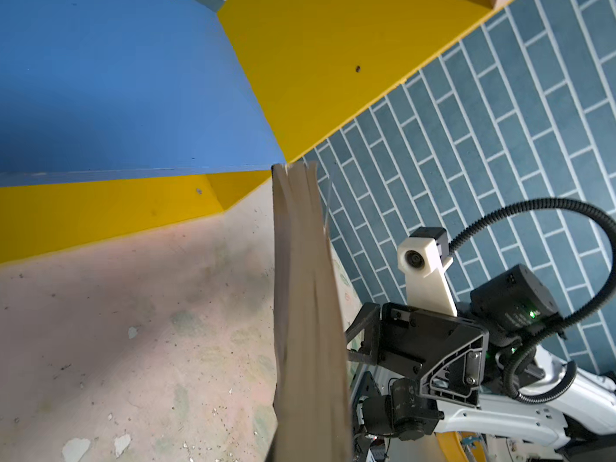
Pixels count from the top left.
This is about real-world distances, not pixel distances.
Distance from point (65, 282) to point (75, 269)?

1.4 centimetres

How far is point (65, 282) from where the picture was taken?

26.6 centimetres

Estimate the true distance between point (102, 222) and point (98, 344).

11.7 centimetres

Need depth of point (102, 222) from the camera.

30.8 centimetres

